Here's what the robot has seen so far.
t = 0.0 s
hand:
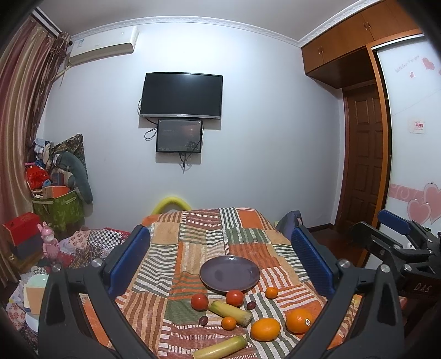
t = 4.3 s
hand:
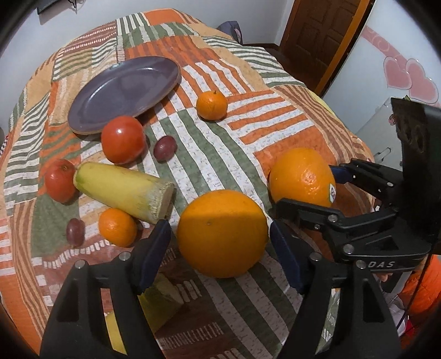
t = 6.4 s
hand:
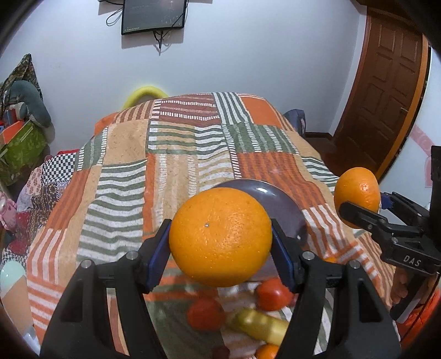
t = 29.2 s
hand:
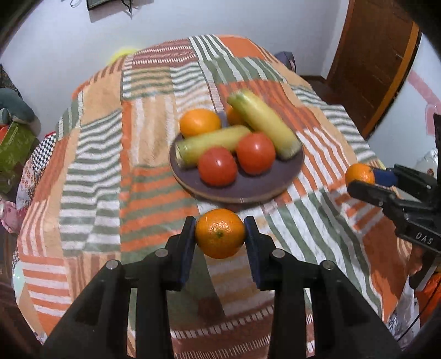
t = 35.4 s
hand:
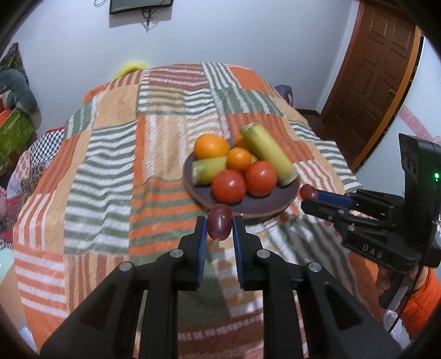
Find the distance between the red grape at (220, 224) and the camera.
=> approximately 0.11 m
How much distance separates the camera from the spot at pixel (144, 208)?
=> approximately 0.22 m
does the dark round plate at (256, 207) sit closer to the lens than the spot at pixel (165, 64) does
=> yep
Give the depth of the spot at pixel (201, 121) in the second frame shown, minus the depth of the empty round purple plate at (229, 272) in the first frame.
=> -0.31 m
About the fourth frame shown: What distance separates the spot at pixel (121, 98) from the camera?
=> approximately 0.29 m
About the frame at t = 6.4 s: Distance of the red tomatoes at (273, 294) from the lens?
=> approximately 0.16 m
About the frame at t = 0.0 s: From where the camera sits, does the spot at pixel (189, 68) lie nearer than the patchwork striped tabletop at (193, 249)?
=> nope
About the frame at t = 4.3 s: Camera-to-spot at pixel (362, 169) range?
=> approximately 0.13 m
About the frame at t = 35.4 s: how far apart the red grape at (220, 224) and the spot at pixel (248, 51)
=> approximately 1.43 m
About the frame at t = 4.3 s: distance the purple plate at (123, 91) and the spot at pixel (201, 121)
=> approximately 0.15 m
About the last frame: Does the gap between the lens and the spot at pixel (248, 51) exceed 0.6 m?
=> yep
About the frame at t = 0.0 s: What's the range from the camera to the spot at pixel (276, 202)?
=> approximately 1.78 m
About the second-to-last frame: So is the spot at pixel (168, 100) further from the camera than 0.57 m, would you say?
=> nope
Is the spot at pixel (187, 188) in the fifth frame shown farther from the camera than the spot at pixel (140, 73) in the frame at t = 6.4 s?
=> nope
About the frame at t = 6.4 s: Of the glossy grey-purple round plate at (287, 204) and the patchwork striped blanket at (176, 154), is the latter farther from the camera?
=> yep
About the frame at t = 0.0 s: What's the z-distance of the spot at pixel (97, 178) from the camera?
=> approximately 1.33 m
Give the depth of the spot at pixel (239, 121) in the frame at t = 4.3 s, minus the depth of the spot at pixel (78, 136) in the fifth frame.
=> -0.09 m
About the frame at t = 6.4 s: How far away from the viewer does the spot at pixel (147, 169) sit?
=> approximately 0.34 m
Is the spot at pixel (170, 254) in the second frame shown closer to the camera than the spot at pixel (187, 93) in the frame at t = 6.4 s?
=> yep
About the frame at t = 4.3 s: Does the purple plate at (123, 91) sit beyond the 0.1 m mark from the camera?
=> yep
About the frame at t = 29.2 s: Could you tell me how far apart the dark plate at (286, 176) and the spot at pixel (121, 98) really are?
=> approximately 0.36 m
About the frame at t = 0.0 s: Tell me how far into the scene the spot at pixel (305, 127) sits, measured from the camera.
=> approximately 1.73 m
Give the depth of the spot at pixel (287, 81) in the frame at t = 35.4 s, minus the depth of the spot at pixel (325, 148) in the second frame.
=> 1.23 m
